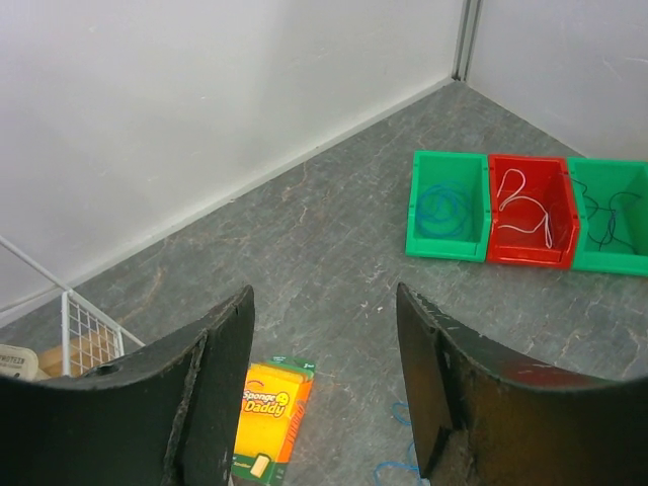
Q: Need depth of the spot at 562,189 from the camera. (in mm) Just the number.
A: 611
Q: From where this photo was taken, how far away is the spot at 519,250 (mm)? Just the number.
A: 587
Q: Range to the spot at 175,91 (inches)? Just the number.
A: 24.0
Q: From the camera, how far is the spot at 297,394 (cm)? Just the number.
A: 48.6
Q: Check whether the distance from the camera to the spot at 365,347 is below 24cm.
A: Nope.
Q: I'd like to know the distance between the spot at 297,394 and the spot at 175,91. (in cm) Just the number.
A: 48.1
